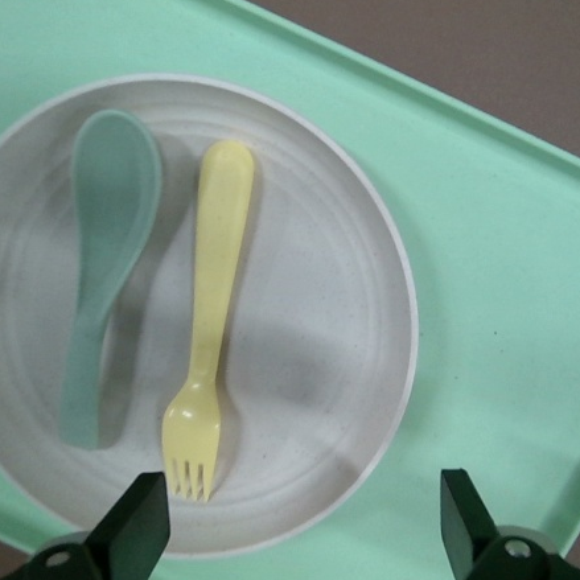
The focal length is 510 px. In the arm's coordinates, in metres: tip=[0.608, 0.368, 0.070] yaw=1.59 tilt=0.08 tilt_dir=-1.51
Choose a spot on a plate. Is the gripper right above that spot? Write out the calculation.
Plate: pixel (323, 324)
Where the gripper would land: (326, 415)
Error right in the image ≈ -0.001 m
Error up in the image ≈ 0.042 m
Image right, in the arm's axes = (cos(yaw), sin(yaw)) = (cos(1.59), sin(1.59)) = (-0.019, 1.000)
Image up, in the arm's axes = (-sin(yaw), cos(yaw)) = (-1.000, -0.019)
Move = error right × image right + error up × image up = -0.001 × (-0.019, 1.000) + 0.042 × (-1.000, -0.019) = (-0.042, -0.002) m
Target = tip + move = (0.608, 0.368) + (-0.042, -0.002) = (0.566, 0.366) m
Distance to move = √((-0.042)² + (-0.002)²) = 0.042 m
Lined up (within 0.02 m)? 0.042 ≥ 0.02, so no
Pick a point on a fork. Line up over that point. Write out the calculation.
Fork: pixel (193, 414)
Where the gripper would land: (326, 415)
Error right in the image ≈ -0.058 m
Error up in the image ≈ 0.003 m
Image right, in the arm's axes = (cos(yaw), sin(yaw)) = (cos(1.59), sin(1.59)) = (-0.019, 1.000)
Image up, in the arm's axes = (-sin(yaw), cos(yaw)) = (-1.000, -0.019)
Move = error right × image right + error up × image up = -0.058 × (-0.019, 1.000) + 0.003 × (-1.000, -0.019) = (-0.002, -0.058) m
Target = tip + move = (0.608, 0.368) + (-0.002, -0.058) = (0.606, 0.310) m
Distance to move = √((-0.002)² + (-0.058)²) = 0.058 m
Lined up before moving (within 0.02 m)? 0.058 ≥ 0.02, so no
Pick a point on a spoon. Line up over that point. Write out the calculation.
Spoon: pixel (116, 167)
Where the gripper would land: (326, 415)
Error right in the image ≈ -0.082 m
Error up in the image ≈ 0.109 m
Image right, in the arm's axes = (cos(yaw), sin(yaw)) = (cos(1.59), sin(1.59)) = (-0.019, 1.000)
Image up, in the arm's axes = (-sin(yaw), cos(yaw)) = (-1.000, -0.019)
Move = error right × image right + error up × image up = -0.082 × (-0.019, 1.000) + 0.109 × (-1.000, -0.019) = (-0.107, -0.084) m
Target = tip + move = (0.608, 0.368) + (-0.107, -0.084) = (0.501, 0.284) m
Distance to move = √((-0.107)² + (-0.084)²) = 0.136 m
Lined up before moving (within 0.02 m)? 0.136 ≥ 0.02, so no
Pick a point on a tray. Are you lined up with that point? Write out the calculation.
Tray: pixel (566, 284)
Where the gripper would land: (326, 415)
Error right in the image ≈ 0.102 m
Error up in the image ≈ 0.059 m
Image right, in the arm's axes = (cos(yaw), sin(yaw)) = (cos(1.59), sin(1.59)) = (-0.019, 1.000)
Image up, in the arm's axes = (-sin(yaw), cos(yaw)) = (-1.000, -0.019)
Move = error right × image right + error up × image up = 0.102 × (-0.019, 1.000) + 0.059 × (-1.000, -0.019) = (-0.061, 0.101) m
Target = tip + move = (0.608, 0.368) + (-0.061, 0.101) = (0.547, 0.469) m
Distance to move = √((-0.061)² + 0.101²) = 0.118 m
Lined up (within 0.02 m)? 0.118 ≥ 0.02, so no
